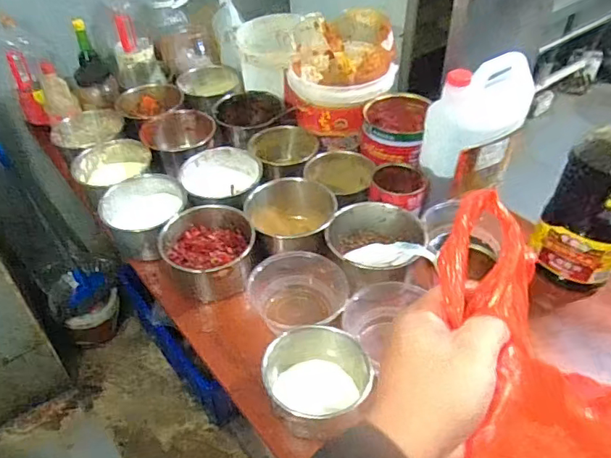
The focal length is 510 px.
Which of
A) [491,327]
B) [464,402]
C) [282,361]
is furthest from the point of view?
[282,361]

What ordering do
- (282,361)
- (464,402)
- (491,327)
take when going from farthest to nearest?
1. (282,361)
2. (491,327)
3. (464,402)

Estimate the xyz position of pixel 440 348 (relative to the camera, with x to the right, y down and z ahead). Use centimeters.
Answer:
(7.3, 6.6, 28.5)

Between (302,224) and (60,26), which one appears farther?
(60,26)

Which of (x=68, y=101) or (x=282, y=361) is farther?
(x=68, y=101)

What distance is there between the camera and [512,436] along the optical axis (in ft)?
0.975

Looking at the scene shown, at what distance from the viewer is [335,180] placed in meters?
1.142

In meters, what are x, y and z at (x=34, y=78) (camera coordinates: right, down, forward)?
(-0.732, -0.405, 1.332)

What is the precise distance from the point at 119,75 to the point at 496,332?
143.8 cm

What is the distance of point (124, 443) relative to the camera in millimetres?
1563

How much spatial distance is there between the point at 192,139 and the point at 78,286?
32.20 inches

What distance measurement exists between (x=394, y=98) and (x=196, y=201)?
0.479 m

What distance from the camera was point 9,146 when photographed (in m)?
1.485

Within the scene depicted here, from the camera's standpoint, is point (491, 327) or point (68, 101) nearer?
point (491, 327)

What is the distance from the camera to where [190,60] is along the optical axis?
1.511 m

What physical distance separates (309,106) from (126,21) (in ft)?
2.234

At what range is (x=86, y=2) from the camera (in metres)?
1.411

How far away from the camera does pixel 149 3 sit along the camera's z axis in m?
1.512

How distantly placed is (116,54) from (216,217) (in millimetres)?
792

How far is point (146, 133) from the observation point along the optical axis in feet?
3.996

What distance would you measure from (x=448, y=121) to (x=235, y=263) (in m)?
0.453

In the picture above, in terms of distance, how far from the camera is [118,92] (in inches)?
52.65

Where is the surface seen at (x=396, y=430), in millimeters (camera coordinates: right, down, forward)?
(47, 105, 265)
